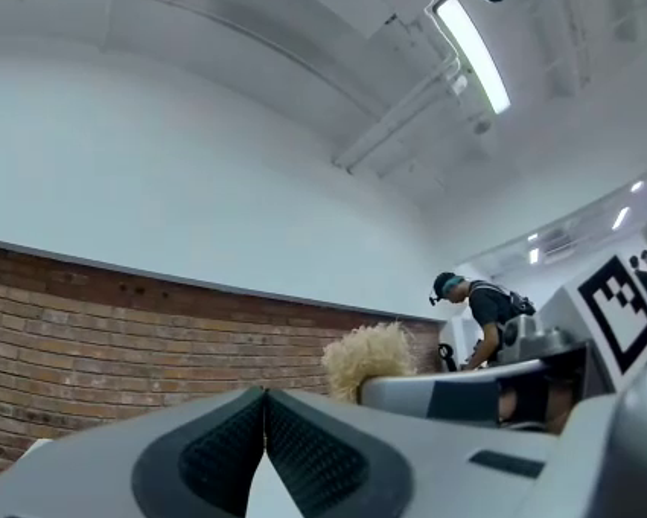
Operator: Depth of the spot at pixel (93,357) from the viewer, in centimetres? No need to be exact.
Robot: About 57 centimetres from the camera.
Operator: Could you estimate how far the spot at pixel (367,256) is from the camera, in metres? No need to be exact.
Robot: Roughly 1.99 metres from the viewpoint.
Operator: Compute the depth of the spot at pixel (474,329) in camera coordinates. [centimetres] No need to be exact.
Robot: The camera is 333 centimetres from the spot at pixel (474,329).
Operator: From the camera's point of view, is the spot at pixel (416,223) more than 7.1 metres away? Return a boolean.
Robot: False
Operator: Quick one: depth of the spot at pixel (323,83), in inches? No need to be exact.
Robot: About 73 inches from the camera.
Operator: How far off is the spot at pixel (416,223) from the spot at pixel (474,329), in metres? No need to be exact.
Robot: Just about 1.85 metres.
